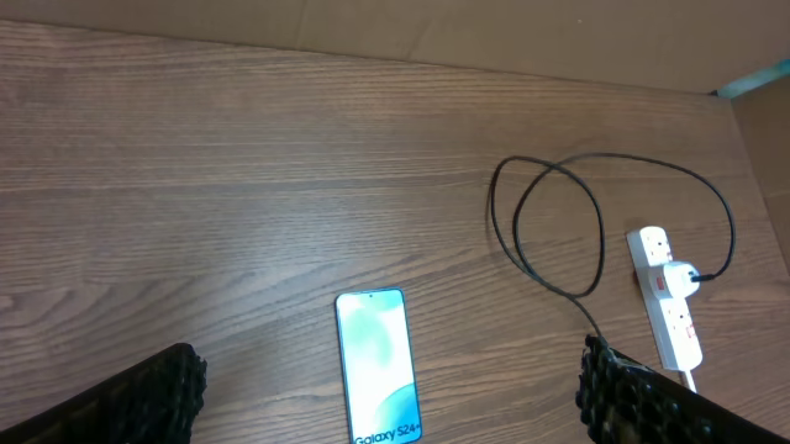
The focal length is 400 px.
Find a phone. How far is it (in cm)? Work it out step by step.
Position in the image: (383, 402)
Edge pixels: (344, 371), (413, 363)
Size in the image = sqrt((413 - 344)^2 + (371 - 363)^2) = 69 px
Actual size: about 7.4 cm
Distance = focal length * actual size / size in the image = 400 * 7.4 / 69 = 42.9 cm
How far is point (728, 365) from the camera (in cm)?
63.5
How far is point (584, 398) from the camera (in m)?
0.097
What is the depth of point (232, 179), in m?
0.413
